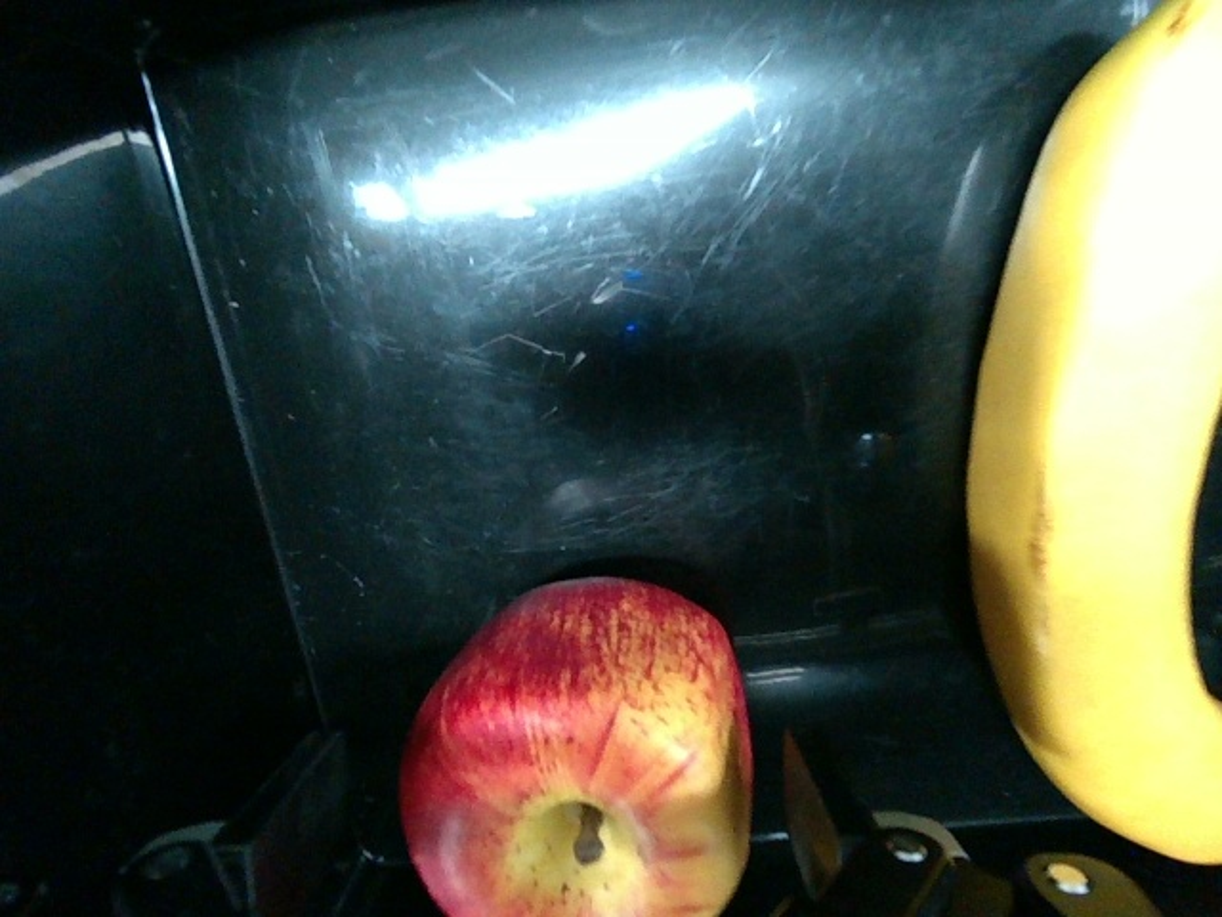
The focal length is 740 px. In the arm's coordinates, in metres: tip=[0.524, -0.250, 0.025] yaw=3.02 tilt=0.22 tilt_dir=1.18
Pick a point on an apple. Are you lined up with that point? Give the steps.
Apple: pixel (575, 751)
Spot straight below the gripper: (570, 746)
Error right in the picture ≈ 0.005 m
Error up in the picture ≈ 0.024 m
Picture right, in the arm's axes = (cos(yaw), sin(yaw)) = (cos(3.02), sin(3.02)) = (-0.993, 0.121)
Picture up, in the arm's axes = (-sin(yaw), cos(yaw)) = (-0.121, -0.993)
Move = error right · picture right + error up · picture up = 0.005 · (-0.993, 0.121) + 0.024 · (-0.121, -0.993) = (-0.008, -0.023) m
Goal = tip + move = (0.524, -0.250) + (-0.008, -0.023) = (0.516, -0.273) m
Length of the move = √((-0.008)² + (-0.023)²) = 0.024 m
Lined up (within 0.02 m)? 0.024 ≥ 0.02, so no
